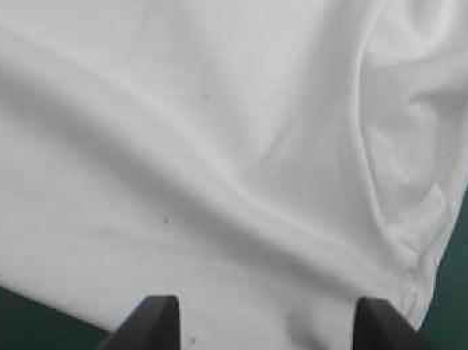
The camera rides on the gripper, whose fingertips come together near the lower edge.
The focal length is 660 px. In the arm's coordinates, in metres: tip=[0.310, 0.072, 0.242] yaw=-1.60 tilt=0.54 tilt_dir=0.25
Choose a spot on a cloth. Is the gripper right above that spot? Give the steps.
Cloth: at (219, 95)
Spot straight below the gripper: (319, 306)
Error right in the picture ≈ -0.046 m
Error up in the picture ≈ 0.093 m
Picture right, in the arm's axes = (cos(yaw), sin(yaw)) = (cos(-1.60), sin(-1.60)) = (-0.029, -1.000)
Picture up, in the arm's axes = (-sin(yaw), cos(yaw)) = (1.000, -0.029)
Move = error right × picture right + error up × picture up = -0.046 × (-0.029, -1.000) + 0.093 × (1.000, -0.029) = (0.094, 0.043) m
Goal = tip + move = (0.310, 0.072) + (0.094, 0.043) = (0.404, 0.115) m
Distance to move = √(0.094² + 0.043²) = 0.103 m
Lined up (within 0.02 m)? 0.103 ≥ 0.02, so no
